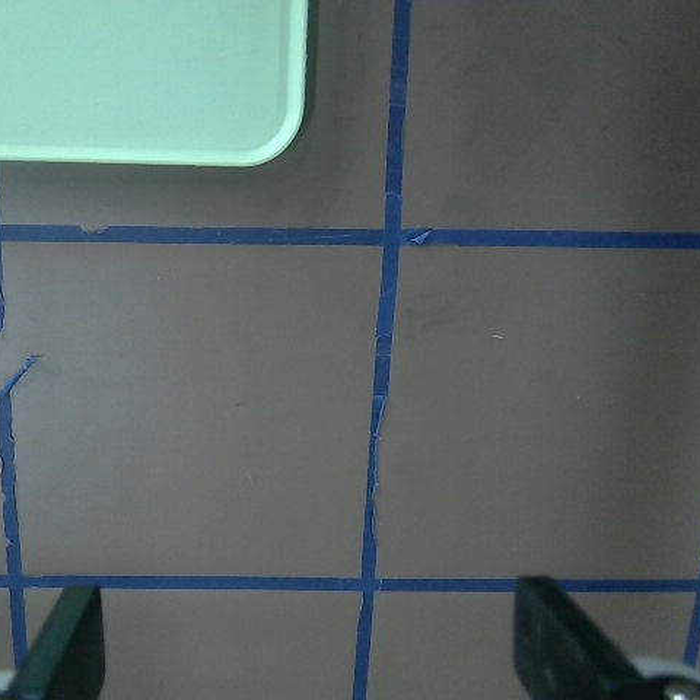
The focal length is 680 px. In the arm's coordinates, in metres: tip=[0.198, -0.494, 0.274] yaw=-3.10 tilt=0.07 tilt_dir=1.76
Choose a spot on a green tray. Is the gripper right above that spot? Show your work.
Green tray: pixel (107, 80)
Where the gripper would land: (271, 369)
Gap right in the image ≈ -0.091 m
Gap up in the image ≈ 0.175 m
Image right, in the arm's axes = (cos(yaw), sin(yaw)) = (cos(-3.10), sin(-3.10)) = (-0.999, -0.042)
Image up, in the arm's axes = (-sin(yaw), cos(yaw)) = (0.042, -0.999)
Move = gap right × image right + gap up × image up = -0.091 × (-0.999, -0.042) + 0.175 × (0.042, -0.999) = (0.098, -0.171) m
Goal = tip + move = (0.198, -0.494) + (0.098, -0.171) = (0.296, -0.665) m
Length of the move = √(0.098² + (-0.171)²) = 0.197 m
Lined up (within 0.02 m)? 0.197 ≥ 0.02, so no
